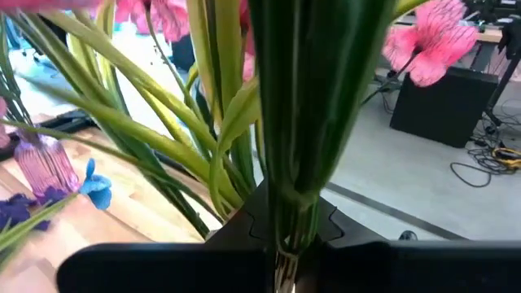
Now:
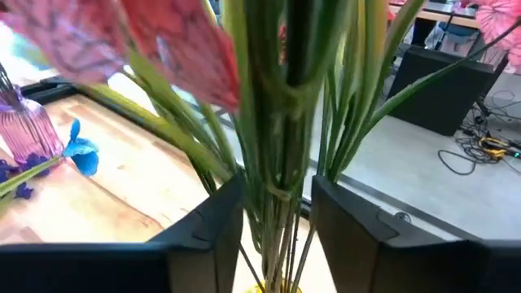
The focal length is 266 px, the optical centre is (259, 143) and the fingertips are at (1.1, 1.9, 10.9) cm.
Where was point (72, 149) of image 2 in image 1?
[87, 186]
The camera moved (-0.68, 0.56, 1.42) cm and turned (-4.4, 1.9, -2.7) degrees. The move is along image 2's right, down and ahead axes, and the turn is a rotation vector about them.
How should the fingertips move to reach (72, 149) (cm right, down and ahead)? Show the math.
Same point in image 1: (87, 186)
Lens distortion: small
Corrected for the turn = (87, 186) rotated by (4.4, -1.9, 2.7) degrees = (74, 158)
Shift in y = 158 - 149 = 9 px, too small to triangulate
Depth by eye: about 15.9 cm
Right of the camera: about -11.4 cm
Down from the camera: about 0.4 cm
From the fingertips = (right, down, depth) - fingertips = (-11.4, 0.4, 15.9) - (1.1, 1.9, 10.9) = (-12.5, -1.5, 5.0) cm
Would the fingertips close on that exact spot? no
